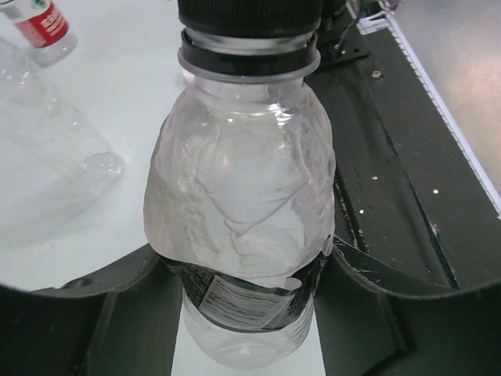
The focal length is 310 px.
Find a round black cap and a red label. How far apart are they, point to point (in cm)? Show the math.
Round black cap: at (237, 19), depth ≈ 6.0 cm
Red label: at (45, 27), depth ≈ 42.8 cm
Gap across the image ≈ 35.0 cm
Depth gap = 42.8 − 6.0 = 36.8 cm
Straight-line distance = √(gap across the image² + depth gap²) = √(35.0² + 36.8²) = 50.8 cm
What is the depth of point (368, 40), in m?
0.375
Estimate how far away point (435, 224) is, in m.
0.270
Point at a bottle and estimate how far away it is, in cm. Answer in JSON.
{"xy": [239, 196], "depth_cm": 7.5}
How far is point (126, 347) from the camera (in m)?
0.070
